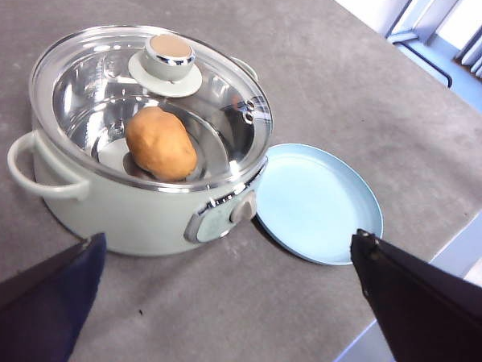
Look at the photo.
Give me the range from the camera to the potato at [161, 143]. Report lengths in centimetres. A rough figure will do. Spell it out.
Thirty-nine centimetres

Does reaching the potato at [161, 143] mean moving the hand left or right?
Left

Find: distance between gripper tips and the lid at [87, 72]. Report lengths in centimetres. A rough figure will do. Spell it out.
Thirty-four centimetres

